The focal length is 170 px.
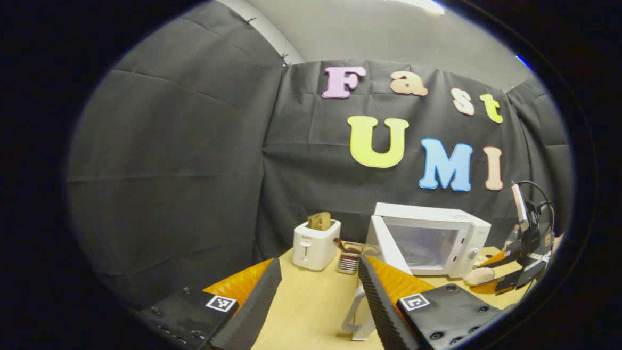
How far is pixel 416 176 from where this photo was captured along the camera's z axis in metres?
0.817

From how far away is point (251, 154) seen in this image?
0.888 metres

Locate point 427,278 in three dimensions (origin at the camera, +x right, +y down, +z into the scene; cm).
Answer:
(41.6, 42.1, 39.3)

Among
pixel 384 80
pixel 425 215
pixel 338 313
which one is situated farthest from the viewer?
pixel 384 80

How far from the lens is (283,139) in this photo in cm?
100.8

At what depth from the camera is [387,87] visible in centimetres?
91.9

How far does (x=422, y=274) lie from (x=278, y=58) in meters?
1.650

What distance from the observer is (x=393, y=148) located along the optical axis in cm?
86.2

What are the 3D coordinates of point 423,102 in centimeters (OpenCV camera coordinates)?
(71.3, -55.4, 82.9)

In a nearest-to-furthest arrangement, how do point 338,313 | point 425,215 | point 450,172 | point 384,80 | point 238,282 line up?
point 238,282, point 338,313, point 425,215, point 450,172, point 384,80

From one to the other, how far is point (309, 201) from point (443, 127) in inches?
38.62

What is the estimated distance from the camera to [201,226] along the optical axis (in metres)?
0.594

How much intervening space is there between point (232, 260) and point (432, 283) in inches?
36.14

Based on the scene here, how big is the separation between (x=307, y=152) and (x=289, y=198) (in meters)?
0.324

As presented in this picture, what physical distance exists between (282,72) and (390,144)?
38.80 inches

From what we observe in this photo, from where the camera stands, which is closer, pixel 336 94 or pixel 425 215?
pixel 425 215

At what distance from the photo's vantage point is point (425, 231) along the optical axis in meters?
0.462

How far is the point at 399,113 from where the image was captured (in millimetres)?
879

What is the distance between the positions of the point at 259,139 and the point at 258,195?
0.362 m

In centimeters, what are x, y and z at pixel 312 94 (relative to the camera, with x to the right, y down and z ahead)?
(0.5, -61.5, 102.0)

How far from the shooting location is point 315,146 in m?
0.968

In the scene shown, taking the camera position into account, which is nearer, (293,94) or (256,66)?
(256,66)

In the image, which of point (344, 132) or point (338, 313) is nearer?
point (338, 313)
